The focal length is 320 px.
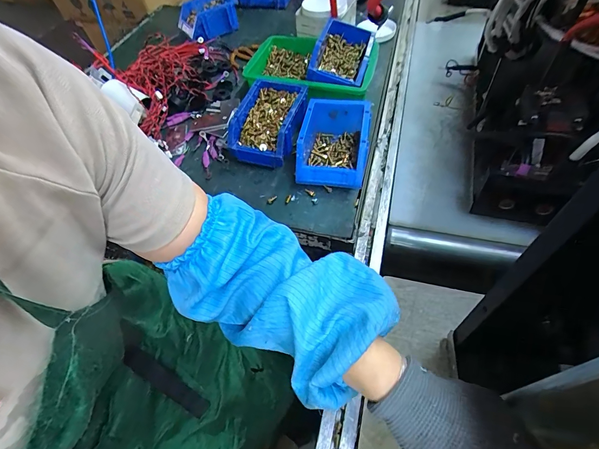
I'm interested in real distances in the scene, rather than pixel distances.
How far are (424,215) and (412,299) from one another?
16.0cm

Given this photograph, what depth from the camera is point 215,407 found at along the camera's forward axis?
0.494m

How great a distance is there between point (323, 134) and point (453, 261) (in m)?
0.318

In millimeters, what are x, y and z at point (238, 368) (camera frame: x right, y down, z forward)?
(-96, 225, 501)

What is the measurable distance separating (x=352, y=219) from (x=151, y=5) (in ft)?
3.468

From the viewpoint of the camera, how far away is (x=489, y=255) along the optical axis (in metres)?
0.493

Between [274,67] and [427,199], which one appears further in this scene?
[274,67]

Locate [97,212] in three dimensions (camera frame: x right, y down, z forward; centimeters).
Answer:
(-13.0, -0.7, 20.6)

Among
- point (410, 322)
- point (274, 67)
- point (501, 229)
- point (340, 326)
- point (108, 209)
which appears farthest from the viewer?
point (274, 67)

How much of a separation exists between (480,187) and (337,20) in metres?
0.447

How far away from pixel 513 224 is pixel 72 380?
55.3 cm

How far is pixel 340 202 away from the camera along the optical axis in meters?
0.525

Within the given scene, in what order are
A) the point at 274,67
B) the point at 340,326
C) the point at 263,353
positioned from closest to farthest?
the point at 340,326 < the point at 263,353 < the point at 274,67

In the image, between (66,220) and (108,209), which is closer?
(66,220)

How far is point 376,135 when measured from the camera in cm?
63.4

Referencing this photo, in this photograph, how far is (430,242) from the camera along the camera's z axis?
0.519m

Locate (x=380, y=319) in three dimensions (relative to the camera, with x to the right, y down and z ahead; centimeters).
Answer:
(6.0, 7.1, 23.9)

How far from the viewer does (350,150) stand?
56.1 cm

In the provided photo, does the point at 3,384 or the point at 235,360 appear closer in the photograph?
the point at 3,384

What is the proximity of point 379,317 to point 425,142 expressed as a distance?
1.628ft

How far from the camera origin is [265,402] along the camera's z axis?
51.9 centimetres

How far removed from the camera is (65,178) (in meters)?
0.180

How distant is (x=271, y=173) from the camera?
560 millimetres
